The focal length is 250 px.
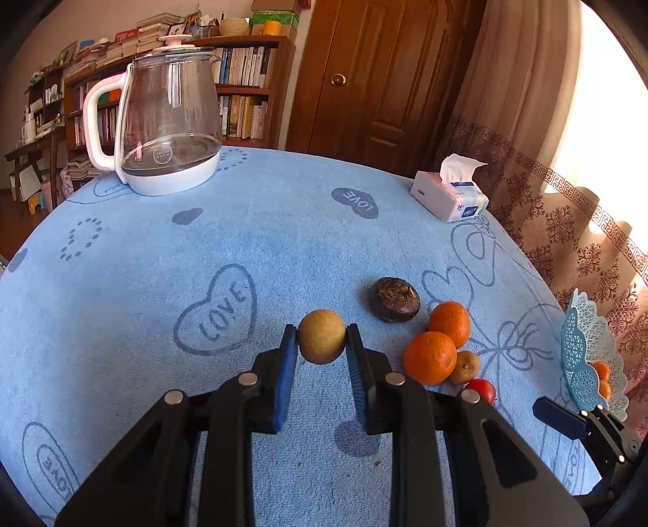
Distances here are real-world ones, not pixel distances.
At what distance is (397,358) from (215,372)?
126 millimetres

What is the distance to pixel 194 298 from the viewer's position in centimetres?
16.8

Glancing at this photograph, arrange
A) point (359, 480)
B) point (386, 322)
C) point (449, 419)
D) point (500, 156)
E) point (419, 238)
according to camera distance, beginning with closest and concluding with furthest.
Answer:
point (449, 419), point (359, 480), point (386, 322), point (419, 238), point (500, 156)

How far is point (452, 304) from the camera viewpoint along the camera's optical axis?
177 mm

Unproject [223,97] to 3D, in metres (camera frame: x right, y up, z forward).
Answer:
(-0.461, 0.808, 0.914)

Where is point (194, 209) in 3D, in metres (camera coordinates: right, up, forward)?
(-0.137, 0.063, 0.241)

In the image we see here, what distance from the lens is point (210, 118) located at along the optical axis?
10.22 inches

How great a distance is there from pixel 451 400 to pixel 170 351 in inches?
6.24

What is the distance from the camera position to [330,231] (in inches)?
10.31

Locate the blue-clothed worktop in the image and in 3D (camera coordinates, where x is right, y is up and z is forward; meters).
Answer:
[163, 251], at (-0.141, 0.014, 0.190)

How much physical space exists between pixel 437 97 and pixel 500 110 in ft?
1.45

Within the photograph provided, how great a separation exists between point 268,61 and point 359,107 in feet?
1.69

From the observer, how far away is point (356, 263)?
0.768 ft

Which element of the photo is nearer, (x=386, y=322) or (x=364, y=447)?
(x=364, y=447)

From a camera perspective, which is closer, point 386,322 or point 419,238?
point 386,322

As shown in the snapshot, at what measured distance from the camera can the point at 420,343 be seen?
0.497 ft

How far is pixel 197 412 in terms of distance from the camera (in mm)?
64

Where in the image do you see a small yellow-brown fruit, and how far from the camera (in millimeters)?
(322, 342), 109 millimeters

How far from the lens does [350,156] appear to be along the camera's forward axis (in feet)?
4.10
